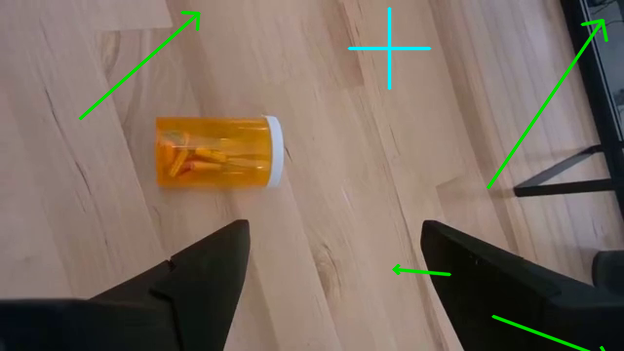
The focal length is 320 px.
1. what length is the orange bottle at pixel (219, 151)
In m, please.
0.071 meters
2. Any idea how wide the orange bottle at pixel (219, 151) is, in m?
0.040 meters
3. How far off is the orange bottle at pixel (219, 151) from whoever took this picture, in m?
0.181 meters
